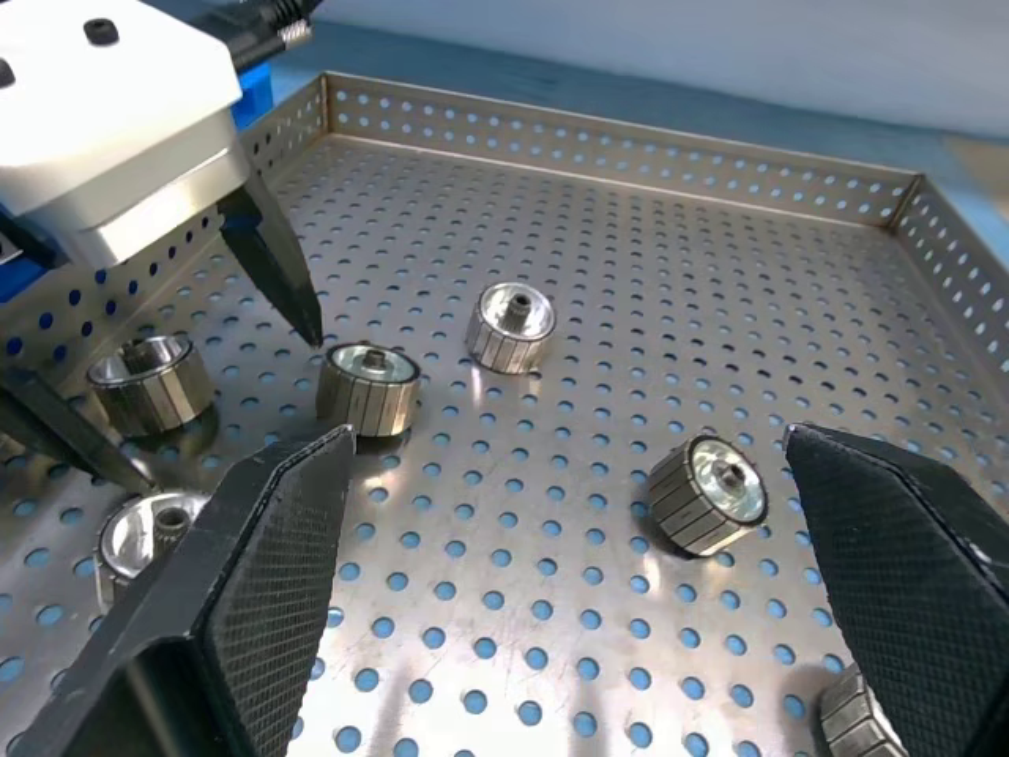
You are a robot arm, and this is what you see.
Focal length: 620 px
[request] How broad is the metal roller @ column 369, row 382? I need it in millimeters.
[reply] 35
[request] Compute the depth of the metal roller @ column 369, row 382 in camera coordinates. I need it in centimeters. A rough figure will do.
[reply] 21
